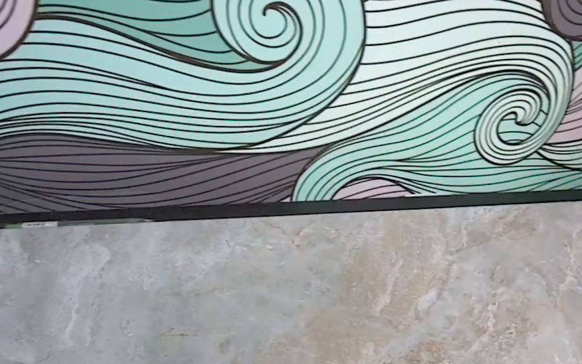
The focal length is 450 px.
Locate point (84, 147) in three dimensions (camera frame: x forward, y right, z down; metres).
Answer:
(0.521, -0.204, -0.026)

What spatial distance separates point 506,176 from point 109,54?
46.9 centimetres

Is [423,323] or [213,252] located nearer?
[423,323]

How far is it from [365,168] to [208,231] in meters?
0.197

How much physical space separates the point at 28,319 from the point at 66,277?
4.9 centimetres

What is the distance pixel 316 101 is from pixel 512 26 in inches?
8.54

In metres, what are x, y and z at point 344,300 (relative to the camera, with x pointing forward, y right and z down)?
(0.444, 0.055, 0.113)

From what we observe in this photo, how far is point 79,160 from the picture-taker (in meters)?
0.531

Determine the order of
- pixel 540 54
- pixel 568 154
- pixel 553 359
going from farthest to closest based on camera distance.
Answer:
pixel 568 154
pixel 540 54
pixel 553 359

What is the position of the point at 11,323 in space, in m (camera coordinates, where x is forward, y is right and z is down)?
(0.438, -0.245, 0.122)

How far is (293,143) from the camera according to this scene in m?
0.532

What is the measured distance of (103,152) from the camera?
0.526 m

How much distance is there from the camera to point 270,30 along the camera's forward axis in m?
0.461

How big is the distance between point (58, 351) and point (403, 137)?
40.4cm

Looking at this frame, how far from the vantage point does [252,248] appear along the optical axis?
0.495 meters

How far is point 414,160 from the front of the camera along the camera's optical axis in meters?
0.555

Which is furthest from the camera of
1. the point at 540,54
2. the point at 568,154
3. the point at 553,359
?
the point at 568,154

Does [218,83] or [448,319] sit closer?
[448,319]

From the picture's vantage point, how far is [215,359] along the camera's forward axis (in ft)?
1.318

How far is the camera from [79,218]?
550mm

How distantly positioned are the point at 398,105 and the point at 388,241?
143 mm

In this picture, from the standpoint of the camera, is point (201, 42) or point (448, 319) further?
point (201, 42)

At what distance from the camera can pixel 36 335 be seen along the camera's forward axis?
428 millimetres
